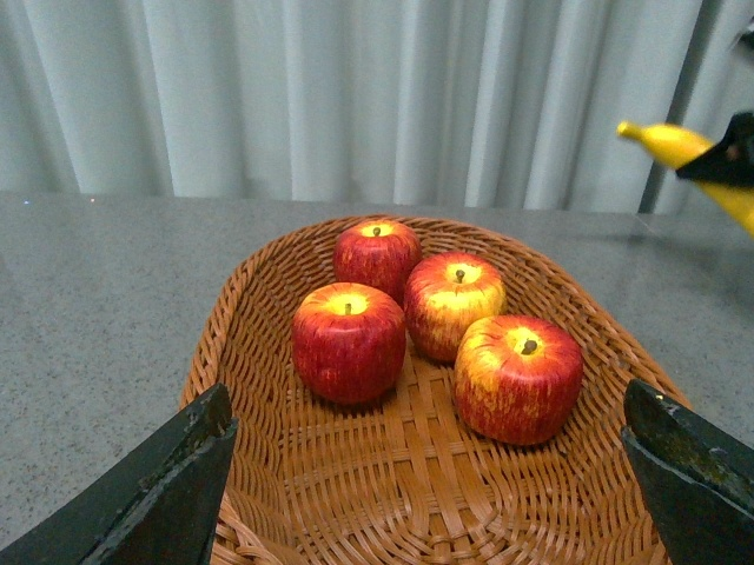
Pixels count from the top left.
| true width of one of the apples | 0.06 meters |
